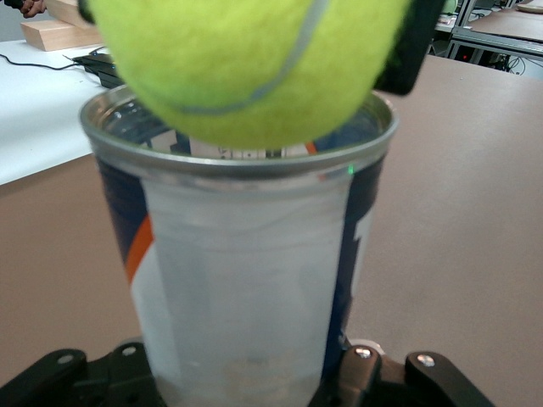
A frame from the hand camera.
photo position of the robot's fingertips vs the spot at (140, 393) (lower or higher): higher
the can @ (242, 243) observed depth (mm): 78
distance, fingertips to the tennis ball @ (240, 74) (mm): 131
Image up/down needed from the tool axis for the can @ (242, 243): up
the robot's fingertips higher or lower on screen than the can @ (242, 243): lower
